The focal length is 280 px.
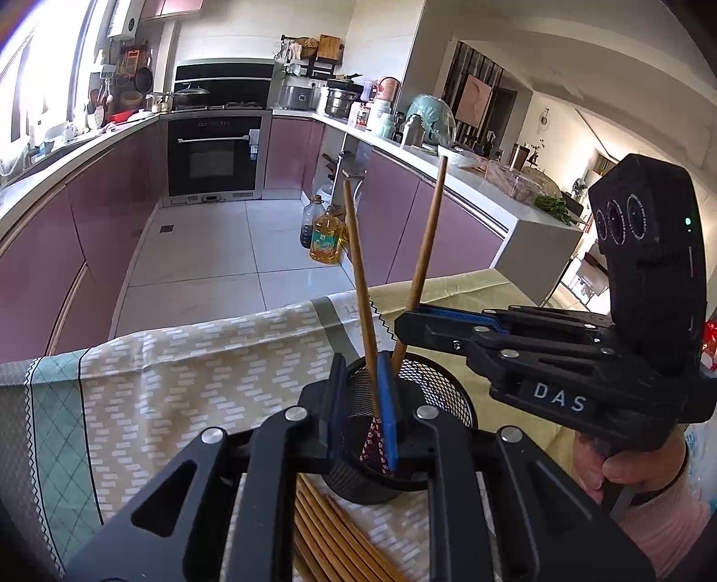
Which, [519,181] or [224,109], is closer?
[519,181]

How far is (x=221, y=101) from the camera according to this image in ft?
5.569

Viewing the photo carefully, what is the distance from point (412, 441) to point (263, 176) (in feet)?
7.697

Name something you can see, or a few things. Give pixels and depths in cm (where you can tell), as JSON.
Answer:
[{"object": "thinner chopstick", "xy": [359, 278]}, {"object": "patterned cloth", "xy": [179, 381], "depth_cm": 19.5}, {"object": "pink sleeve", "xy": [668, 524]}, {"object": "black mesh holder", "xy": [430, 390]}]

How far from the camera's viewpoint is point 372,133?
125.1 centimetres

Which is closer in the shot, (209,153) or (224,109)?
(224,109)

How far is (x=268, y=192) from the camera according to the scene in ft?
7.109

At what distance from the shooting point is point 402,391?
3.67 inches

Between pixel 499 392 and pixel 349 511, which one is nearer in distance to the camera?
pixel 499 392

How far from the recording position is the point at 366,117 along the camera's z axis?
1.531m

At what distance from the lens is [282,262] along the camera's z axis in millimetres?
1594

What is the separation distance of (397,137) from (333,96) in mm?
875

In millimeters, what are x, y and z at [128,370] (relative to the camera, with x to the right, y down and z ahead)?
(-212, 74, 178)

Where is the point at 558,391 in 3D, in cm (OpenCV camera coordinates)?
(6.5, 3.3, 6.9)

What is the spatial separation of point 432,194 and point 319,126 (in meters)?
1.416

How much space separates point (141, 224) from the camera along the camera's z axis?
1.367 meters

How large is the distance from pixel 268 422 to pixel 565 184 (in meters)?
6.596

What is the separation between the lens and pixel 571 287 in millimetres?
3483
